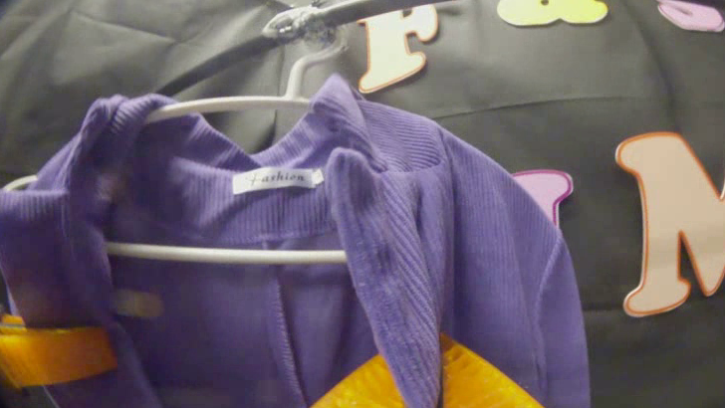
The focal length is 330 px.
> Which one is closer to the lens, point column 462, row 83 or point column 689, row 263, in this image?
The closer one is point column 689, row 263.
> What's the camera depth reading for the purple garment seen at column 261, row 287?
It's 16.1 cm away.
> What's the extra depth of point column 544, row 103 beyond point column 384, row 267?
About 31.0 cm.
> For point column 369, row 202 and point column 371, row 36, whose distance to the camera is larger?
My answer is point column 371, row 36.
> Quick one: depth of point column 290, row 40?
It's roughly 18.8 cm from the lens.
